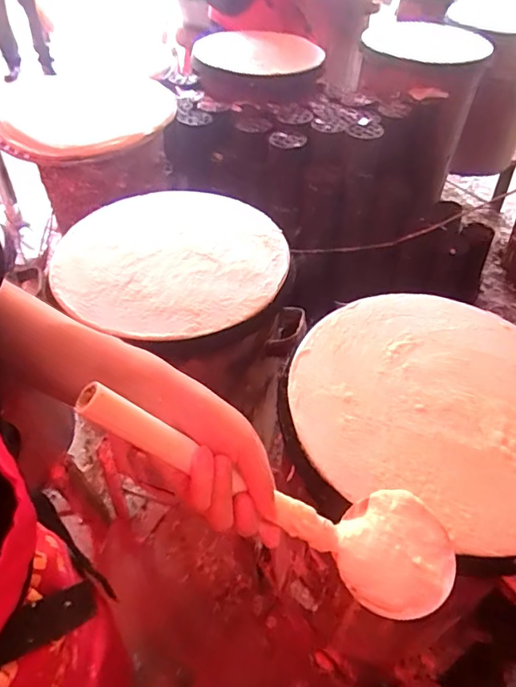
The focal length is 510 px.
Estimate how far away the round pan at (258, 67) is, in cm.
145.9
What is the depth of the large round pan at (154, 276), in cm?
81.3
